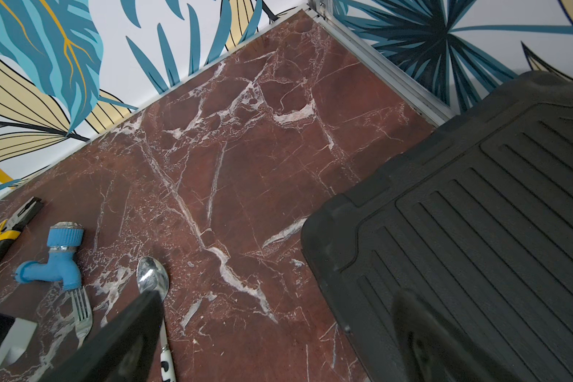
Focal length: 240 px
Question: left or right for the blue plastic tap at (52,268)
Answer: Should be left.

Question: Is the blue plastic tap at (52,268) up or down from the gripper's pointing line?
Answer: Go down.

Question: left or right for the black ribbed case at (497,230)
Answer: Should be right.

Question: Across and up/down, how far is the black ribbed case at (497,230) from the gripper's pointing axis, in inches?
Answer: You'd move 6.3 inches right and 1.3 inches down.

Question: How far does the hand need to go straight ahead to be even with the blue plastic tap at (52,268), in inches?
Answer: Something like 6.5 inches.

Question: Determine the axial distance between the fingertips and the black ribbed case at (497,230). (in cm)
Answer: Something like 7.7 centimeters.

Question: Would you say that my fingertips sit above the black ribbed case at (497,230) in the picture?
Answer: No.

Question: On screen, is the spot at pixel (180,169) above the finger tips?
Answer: Yes.

